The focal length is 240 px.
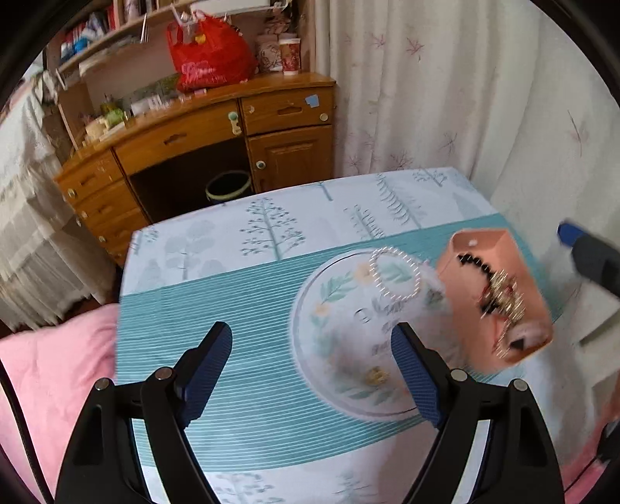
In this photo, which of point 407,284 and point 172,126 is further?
point 172,126

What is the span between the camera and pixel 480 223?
13.33 inches

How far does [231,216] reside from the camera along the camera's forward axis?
35.4 cm

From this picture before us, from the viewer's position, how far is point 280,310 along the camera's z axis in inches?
10.33

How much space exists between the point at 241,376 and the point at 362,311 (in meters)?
0.149

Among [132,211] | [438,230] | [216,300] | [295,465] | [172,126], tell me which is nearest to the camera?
[295,465]

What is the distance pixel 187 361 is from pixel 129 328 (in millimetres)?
261

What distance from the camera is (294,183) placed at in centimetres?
100.4

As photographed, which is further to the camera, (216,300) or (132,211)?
(132,211)

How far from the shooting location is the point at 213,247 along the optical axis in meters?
0.318

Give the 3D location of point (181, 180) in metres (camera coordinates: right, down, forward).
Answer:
(-0.684, -0.445, 1.101)

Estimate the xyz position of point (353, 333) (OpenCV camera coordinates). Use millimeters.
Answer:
(48, 75, 244)

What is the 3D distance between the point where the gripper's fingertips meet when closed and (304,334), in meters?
0.122

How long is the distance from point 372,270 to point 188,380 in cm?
25.4

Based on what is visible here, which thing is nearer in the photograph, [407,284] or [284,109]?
[407,284]

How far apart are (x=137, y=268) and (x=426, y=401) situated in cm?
38.6

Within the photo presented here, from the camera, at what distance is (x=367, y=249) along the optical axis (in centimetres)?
30.8

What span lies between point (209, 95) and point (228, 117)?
131mm

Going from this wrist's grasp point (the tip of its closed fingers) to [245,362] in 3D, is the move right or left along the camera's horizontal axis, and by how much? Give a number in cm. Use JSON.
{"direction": "left", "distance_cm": 6.6}

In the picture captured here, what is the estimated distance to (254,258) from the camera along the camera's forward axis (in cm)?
30.5

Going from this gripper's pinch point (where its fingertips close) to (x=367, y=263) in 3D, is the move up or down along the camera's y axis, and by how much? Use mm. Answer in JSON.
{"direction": "up", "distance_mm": 34}

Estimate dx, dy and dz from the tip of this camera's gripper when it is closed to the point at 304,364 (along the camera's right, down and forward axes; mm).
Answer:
(-4, 68, 96)

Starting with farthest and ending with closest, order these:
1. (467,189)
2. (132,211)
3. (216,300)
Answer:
(132,211) → (467,189) → (216,300)

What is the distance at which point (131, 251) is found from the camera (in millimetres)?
321

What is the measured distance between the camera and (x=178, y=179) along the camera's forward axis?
1089 millimetres

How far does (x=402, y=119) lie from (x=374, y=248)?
459 millimetres

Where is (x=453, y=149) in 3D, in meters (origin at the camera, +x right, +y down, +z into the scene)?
(0.347, -0.271, 0.447)
